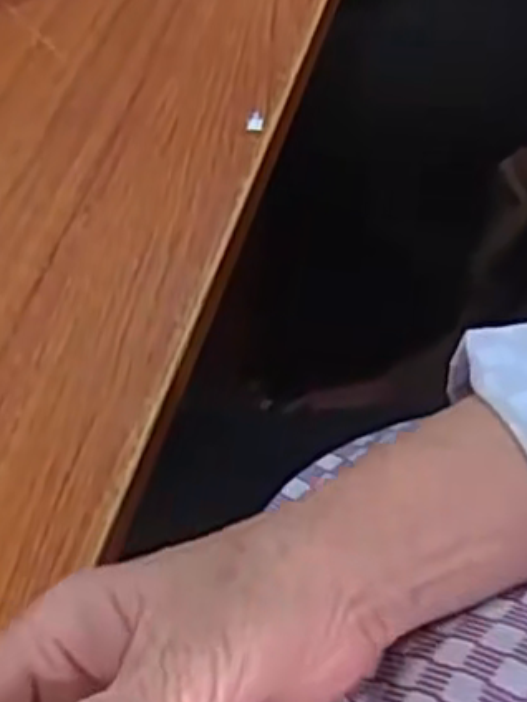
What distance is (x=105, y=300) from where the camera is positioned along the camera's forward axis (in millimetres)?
388

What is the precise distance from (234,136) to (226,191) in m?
0.030

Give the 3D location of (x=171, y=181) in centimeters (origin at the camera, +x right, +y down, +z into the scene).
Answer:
(-3.9, -7.2, 42.4)

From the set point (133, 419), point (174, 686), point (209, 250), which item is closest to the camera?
point (174, 686)

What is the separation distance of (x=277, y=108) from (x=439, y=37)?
0.310m

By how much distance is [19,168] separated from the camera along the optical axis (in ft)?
1.394

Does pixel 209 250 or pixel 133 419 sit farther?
pixel 209 250

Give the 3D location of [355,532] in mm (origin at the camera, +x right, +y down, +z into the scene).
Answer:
(25, 51, 298)

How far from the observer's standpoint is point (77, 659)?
0.272 metres

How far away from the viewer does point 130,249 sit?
1.320ft

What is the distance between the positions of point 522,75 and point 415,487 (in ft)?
1.641

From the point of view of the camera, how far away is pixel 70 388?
370mm

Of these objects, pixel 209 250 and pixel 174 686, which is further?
pixel 209 250

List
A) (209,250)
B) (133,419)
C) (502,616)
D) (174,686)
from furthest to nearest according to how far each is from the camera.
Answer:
(209,250) → (133,419) → (502,616) → (174,686)

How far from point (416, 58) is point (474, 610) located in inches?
18.89

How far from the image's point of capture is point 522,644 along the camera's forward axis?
1.021 ft

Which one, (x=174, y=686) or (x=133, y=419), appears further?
(x=133, y=419)

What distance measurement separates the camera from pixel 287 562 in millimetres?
282

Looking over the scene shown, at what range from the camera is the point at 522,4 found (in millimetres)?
701

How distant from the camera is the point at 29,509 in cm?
34.8

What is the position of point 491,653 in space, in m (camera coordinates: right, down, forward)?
(0.065, 0.086, 0.311)

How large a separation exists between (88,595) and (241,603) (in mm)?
41

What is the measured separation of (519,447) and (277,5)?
26.1cm
